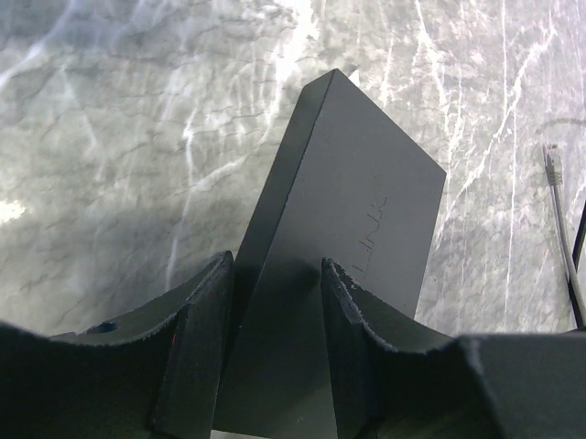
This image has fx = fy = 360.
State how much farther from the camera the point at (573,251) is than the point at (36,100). 0.272m
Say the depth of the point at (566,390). 0.030m
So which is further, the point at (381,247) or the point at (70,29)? the point at (381,247)
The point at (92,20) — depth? 0.130m
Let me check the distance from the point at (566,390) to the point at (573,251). 0.461m
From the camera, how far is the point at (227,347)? 0.133m
